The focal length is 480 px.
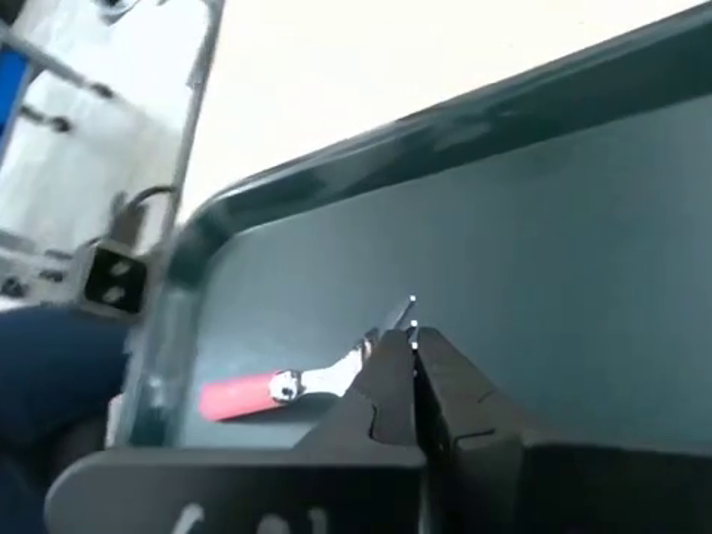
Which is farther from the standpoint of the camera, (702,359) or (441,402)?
(702,359)

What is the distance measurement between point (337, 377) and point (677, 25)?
180 millimetres

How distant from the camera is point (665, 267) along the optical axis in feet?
0.518

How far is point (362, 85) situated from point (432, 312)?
0.149m

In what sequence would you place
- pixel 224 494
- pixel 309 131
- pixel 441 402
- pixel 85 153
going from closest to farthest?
pixel 224 494 → pixel 441 402 → pixel 309 131 → pixel 85 153

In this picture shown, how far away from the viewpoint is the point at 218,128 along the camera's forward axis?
1.190ft

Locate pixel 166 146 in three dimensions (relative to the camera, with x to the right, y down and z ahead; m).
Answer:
(-0.897, -0.573, 2.274)

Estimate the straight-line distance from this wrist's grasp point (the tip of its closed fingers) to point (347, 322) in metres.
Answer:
0.119

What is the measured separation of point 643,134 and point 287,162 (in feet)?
0.573

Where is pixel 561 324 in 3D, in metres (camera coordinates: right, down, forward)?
(0.073, 0.020, 0.171)

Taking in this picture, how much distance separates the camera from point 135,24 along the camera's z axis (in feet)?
9.742

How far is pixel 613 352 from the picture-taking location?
15.8 cm

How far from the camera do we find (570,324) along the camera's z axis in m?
0.169

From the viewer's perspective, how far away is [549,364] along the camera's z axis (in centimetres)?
16.9

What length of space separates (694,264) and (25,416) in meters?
0.971

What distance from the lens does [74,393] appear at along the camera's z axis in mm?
838

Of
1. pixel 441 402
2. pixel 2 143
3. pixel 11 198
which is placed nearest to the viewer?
pixel 441 402

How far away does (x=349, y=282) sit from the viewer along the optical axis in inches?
9.27

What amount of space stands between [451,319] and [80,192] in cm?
286.5

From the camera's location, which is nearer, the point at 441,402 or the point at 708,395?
the point at 441,402

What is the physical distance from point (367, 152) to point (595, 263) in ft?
0.387

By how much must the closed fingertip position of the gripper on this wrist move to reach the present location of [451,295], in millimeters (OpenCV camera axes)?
(30, -7, 91)

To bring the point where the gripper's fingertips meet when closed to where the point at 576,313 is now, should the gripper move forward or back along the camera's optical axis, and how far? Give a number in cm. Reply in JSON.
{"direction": "forward", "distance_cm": 6.0}

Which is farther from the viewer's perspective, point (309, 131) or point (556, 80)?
point (309, 131)

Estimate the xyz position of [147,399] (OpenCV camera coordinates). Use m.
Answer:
(-0.122, 0.078, 0.280)

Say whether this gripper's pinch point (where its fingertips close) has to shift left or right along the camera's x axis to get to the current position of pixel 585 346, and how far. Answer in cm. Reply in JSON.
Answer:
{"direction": "right", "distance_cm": 6.9}

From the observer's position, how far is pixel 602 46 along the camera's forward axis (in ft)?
0.577
